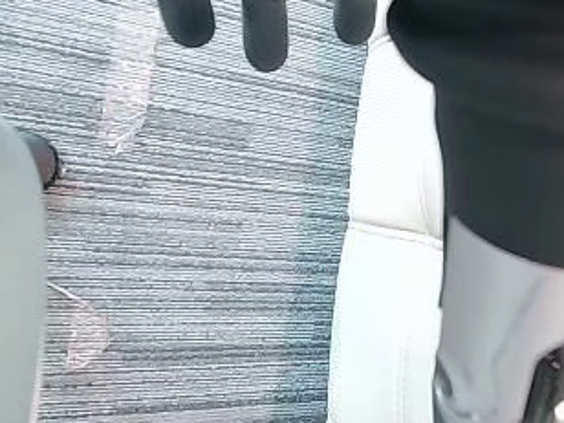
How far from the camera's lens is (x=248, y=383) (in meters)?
0.67

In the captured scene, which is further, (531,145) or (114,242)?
(114,242)

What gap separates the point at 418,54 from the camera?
68mm

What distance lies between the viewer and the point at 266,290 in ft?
2.21

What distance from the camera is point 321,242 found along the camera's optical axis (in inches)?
27.29

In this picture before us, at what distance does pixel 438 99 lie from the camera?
7.2 cm

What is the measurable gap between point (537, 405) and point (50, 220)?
0.59 meters

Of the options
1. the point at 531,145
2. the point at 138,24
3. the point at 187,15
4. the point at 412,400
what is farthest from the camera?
the point at 138,24

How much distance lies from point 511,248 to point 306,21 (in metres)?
0.66

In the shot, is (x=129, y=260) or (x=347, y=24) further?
(x=129, y=260)

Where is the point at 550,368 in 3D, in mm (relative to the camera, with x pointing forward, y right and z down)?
(81, 40, 24)

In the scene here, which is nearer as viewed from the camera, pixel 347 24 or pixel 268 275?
pixel 347 24

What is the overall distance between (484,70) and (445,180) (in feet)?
0.07

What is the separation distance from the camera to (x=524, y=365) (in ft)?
0.27

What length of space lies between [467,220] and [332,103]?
2.081 ft

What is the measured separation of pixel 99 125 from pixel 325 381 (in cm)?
40.0

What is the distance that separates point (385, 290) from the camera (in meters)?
0.55

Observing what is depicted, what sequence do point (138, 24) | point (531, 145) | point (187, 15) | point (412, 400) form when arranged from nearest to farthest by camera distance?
1. point (531, 145)
2. point (187, 15)
3. point (412, 400)
4. point (138, 24)

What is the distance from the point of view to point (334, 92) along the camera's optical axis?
2.278 ft

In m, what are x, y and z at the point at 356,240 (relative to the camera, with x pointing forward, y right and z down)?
(0.607, 0.083, 0.031)

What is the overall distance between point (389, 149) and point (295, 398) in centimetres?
32.3

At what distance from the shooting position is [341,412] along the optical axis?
586 mm

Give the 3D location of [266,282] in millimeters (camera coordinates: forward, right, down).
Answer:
(674, -17, 83)
